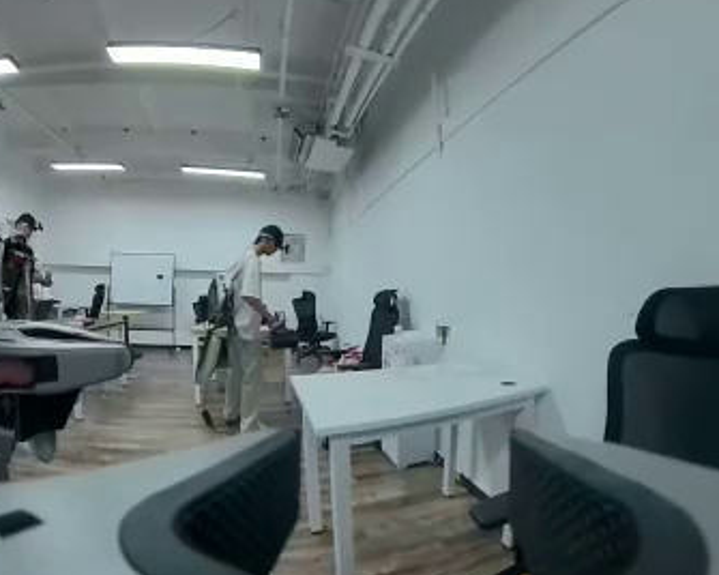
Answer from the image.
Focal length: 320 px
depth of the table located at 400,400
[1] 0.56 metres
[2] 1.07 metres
2
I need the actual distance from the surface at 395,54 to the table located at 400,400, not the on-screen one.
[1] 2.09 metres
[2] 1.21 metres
1
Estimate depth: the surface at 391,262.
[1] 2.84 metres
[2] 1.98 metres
1
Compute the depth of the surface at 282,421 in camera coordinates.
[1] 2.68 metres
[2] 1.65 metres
1
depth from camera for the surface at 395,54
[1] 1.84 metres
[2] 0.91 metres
1
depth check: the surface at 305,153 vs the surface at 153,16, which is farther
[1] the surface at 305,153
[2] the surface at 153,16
1
